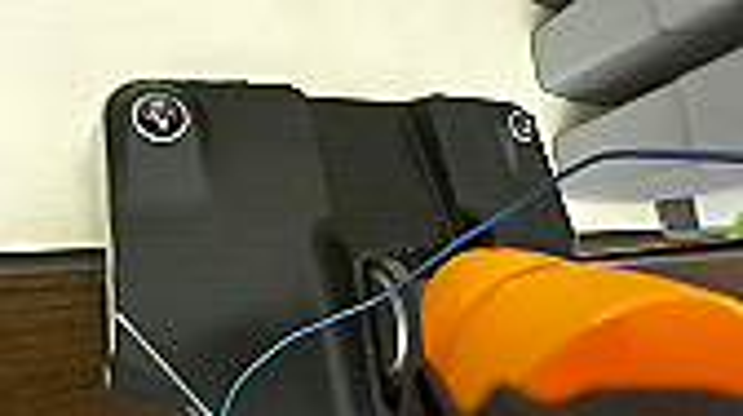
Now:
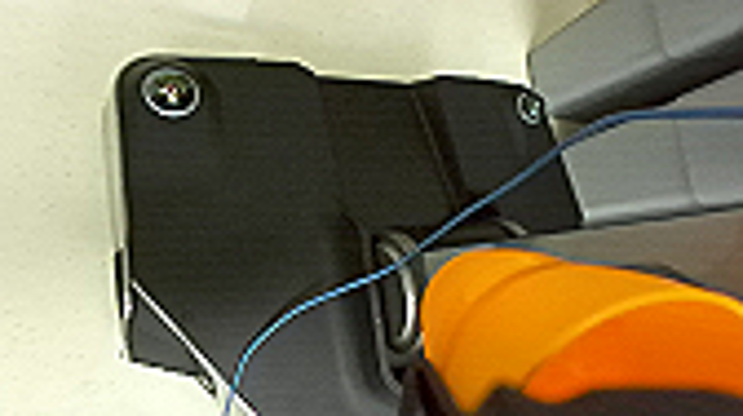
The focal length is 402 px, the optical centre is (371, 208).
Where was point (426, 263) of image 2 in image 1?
[418, 290]
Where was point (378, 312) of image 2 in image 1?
[369, 342]
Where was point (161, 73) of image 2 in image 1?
[151, 97]
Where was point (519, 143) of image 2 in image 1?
[511, 161]
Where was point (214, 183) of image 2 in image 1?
[203, 209]
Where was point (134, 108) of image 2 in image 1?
[123, 134]
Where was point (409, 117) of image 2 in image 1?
[401, 137]
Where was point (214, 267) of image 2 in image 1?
[202, 296]
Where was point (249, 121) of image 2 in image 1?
[240, 145]
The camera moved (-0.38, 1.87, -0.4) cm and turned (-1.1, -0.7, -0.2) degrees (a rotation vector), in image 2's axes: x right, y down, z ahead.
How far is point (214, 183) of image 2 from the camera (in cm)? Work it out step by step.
Same point in image 1: (203, 209)
Lens distortion: small
Corrected for the turn = (203, 209) rotated by (1.1, 0.7, 0.2) degrees = (209, 201)
Parallax in y = 201 - 183 = 18 px
Pixels from centre = 201 - 208 = -7 px
Depth = (focal length * move down - pixels from centre * move ahead) / parallax = (402 * 1.87 - (-7) * (-0.4)) / 18 = (751.74 - 2.8) / 18 = 748.94 / 18 = 41.6 cm
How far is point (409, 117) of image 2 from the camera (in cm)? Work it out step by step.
Same point in image 1: (401, 137)
Lens distortion: small
Corrected for the turn = (401, 137) rotated by (1.1, 0.7, 0.2) degrees = (406, 129)
Parallax in y = 129 - 117 = 12 px
Pixels from centre = 129 - 208 = -79 px
Depth = (focal length * move down - pixels from centre * move ahead) / parallax = (402 * 1.87 - (-79) * (-0.4)) / 12 = (751.74 - 31.6) / 12 = 720.14 / 12 = 60.0 cm
